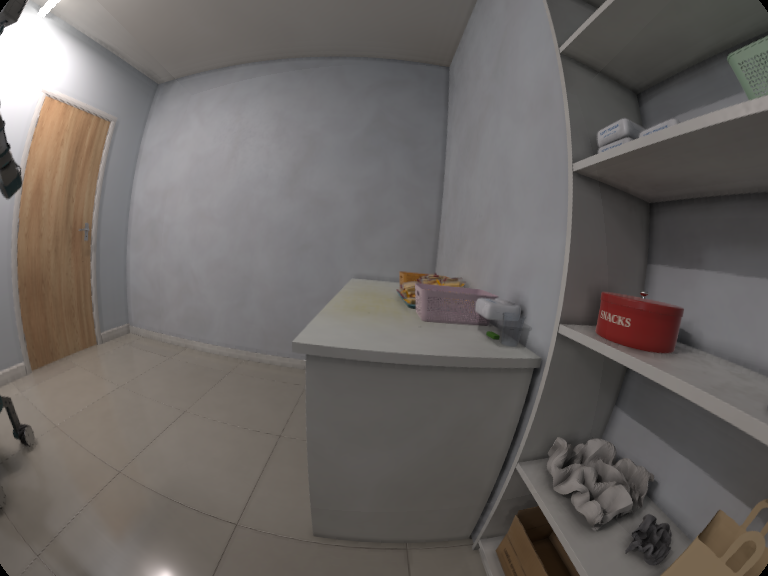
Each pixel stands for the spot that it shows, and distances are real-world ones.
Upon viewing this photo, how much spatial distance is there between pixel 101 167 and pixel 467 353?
2975 mm

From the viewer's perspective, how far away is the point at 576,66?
1.545 ft

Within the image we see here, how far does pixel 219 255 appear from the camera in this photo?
200.3cm

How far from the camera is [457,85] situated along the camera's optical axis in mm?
1598

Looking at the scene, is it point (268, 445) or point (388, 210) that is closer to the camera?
point (268, 445)

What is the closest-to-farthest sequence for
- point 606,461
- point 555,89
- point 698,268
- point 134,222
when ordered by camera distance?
point 698,268, point 606,461, point 555,89, point 134,222

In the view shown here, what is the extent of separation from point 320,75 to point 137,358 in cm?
273.3

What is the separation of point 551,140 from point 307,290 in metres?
1.819

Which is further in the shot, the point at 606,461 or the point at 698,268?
the point at 606,461

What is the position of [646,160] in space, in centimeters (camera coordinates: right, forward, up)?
(48.5, 32.9, 23.6)

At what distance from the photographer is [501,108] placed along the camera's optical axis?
3.006ft

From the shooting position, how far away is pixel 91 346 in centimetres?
153.8

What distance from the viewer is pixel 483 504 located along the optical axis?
27.24 inches

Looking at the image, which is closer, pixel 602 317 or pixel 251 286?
pixel 602 317

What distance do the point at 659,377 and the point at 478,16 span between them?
1878 millimetres

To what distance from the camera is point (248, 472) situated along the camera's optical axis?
953 mm

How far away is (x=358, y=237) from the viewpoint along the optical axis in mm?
2013

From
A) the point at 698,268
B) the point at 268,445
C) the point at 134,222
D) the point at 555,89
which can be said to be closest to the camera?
the point at 698,268

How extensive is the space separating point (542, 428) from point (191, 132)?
300.4 cm

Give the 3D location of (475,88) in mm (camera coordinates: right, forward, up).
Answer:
(494, 1222, 1077)

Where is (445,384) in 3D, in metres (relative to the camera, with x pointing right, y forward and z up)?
(0.143, 0.627, -0.225)

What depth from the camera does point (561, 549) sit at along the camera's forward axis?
0.514m

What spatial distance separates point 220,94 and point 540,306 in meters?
2.794
